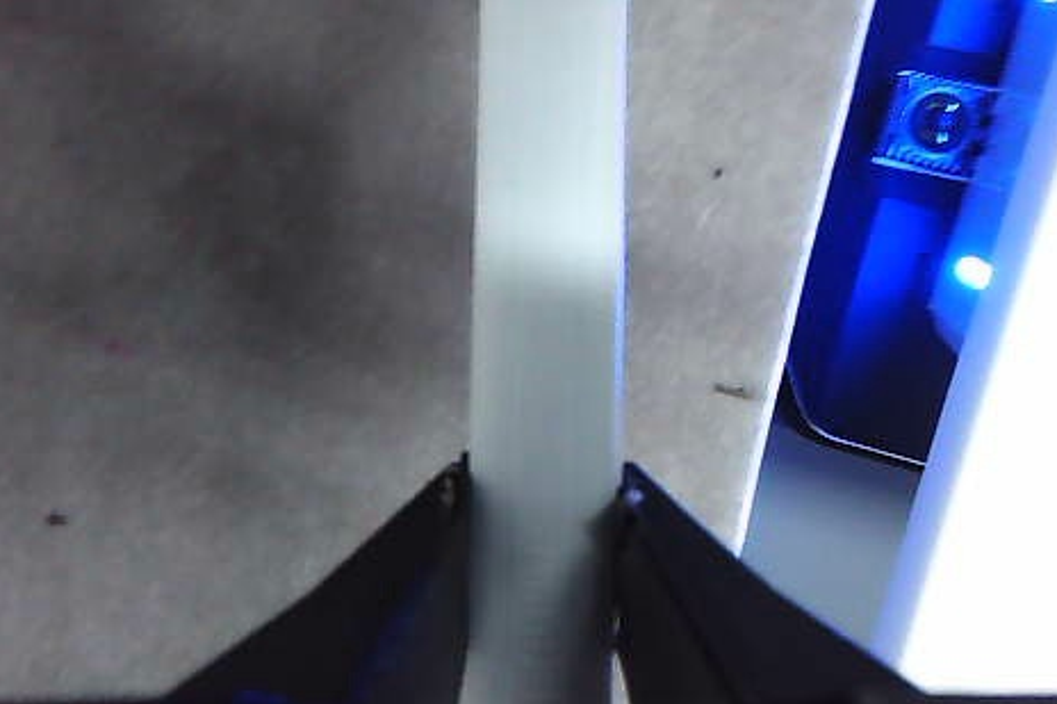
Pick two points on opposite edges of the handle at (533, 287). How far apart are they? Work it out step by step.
Actual span ~ 1.7 cm
Opposite edges: (474, 286), (622, 289)
Span in pixels = sqrt((622 - 474)**2 + (289 - 286)**2) = 148 px
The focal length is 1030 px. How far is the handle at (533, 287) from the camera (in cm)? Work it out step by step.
Depth = focal length * actual span / span in pixels = 1030 * 1.7 / 148 = 11.8 cm
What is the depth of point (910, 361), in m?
0.906
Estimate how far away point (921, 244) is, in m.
0.889
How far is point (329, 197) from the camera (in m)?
0.229
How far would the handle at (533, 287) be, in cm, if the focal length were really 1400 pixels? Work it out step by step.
Depth = focal length * actual span / span in pixels = 1400 * 1.7 / 148 = 16.1 cm
